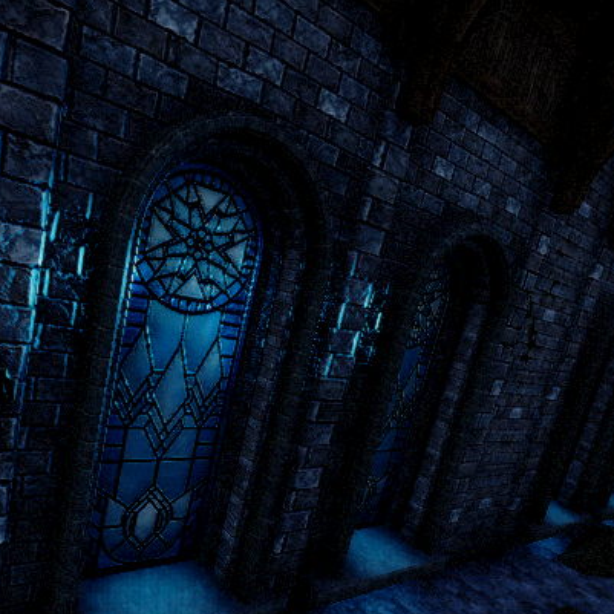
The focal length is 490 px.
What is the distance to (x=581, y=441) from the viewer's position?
9.69 m

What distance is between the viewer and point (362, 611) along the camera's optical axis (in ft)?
18.5

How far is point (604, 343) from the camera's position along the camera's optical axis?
328 inches

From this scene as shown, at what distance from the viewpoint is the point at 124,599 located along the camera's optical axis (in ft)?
12.8

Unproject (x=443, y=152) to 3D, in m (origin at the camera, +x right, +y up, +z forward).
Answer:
(1.33, 1.49, 5.30)

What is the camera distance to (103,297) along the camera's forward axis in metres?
3.13

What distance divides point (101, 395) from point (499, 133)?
4.99m

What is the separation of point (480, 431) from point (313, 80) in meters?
4.98

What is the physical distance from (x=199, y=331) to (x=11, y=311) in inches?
64.9

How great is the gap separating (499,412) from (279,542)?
401 centimetres

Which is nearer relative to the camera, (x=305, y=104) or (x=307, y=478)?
(x=305, y=104)

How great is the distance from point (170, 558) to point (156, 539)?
0.31 metres

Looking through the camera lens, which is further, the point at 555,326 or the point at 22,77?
the point at 555,326

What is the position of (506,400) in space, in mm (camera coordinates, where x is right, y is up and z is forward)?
(2865, -1404, 7228)

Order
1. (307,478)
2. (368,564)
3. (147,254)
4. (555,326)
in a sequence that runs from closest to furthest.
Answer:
(147,254) → (307,478) → (368,564) → (555,326)

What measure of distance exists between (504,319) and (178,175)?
166 inches

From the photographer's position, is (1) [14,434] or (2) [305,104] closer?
(1) [14,434]

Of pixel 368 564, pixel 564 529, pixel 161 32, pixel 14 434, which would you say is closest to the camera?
pixel 14 434

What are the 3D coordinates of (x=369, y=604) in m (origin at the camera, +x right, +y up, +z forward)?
(0.80, -3.79, 5.83)

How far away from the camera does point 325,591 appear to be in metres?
4.90

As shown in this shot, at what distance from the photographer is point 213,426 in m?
4.57

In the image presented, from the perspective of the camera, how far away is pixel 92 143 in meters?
3.17

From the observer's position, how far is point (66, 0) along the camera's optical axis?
293cm
